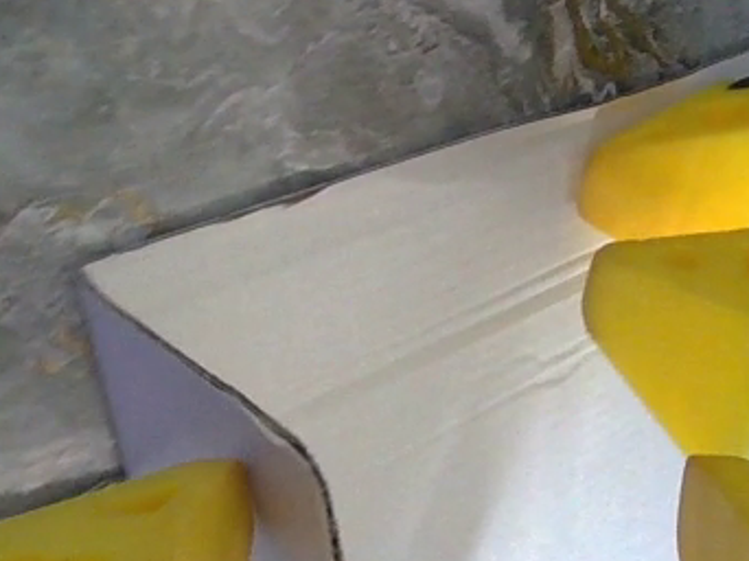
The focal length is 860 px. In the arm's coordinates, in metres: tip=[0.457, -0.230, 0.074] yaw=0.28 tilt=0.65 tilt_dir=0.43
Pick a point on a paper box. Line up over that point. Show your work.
Paper box: at (369, 336)
Where the gripper would land: (254, 312)
Gap right in the picture ≈ 0.020 m
Gap up in the picture ≈ -0.012 m
Picture right, in the arm's axes = (cos(yaw), sin(yaw)) = (cos(0.28), sin(0.28)) = (0.961, 0.276)
Picture up, in the arm's axes = (-sin(yaw), cos(yaw)) = (-0.276, 0.961)
Move = gap right × picture right + gap up × picture up = 0.020 × (0.961, 0.276) + (-0.012) × (-0.276, 0.961) = (0.023, -0.006) m
Goal = tip + move = (0.457, -0.230) + (0.023, -0.006) = (0.480, -0.236) m
Distance to move = √(0.023² + (-0.006)²) = 0.024 m
Lined up before the move (within 0.02 m)? 0.024 ≥ 0.02, so no
